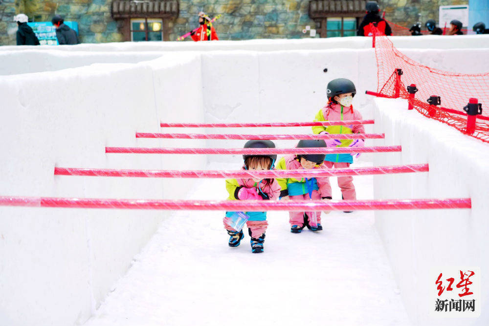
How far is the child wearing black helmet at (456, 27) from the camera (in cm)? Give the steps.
Edge pixels: (456, 19), (456, 35)
Real size ≈ 28.0 cm
Apparent size = 35 − 19 = 16 px
Focal length ≈ 570 px
Depth = focal length × real size ÷ apparent size = 570 × 28.0 ÷ 16 = 997.5 cm
